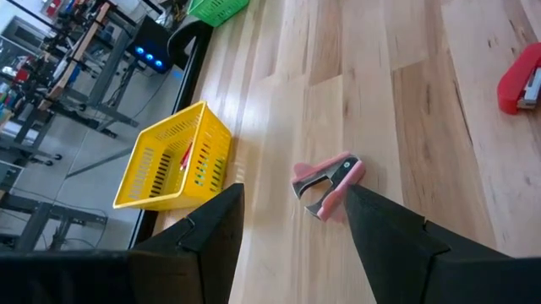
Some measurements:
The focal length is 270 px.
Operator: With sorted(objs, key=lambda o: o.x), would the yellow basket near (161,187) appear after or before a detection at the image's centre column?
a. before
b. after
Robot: a.
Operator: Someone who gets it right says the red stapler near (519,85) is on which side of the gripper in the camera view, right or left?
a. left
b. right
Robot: b.
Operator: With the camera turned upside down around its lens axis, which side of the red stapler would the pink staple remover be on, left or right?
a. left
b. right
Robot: b.
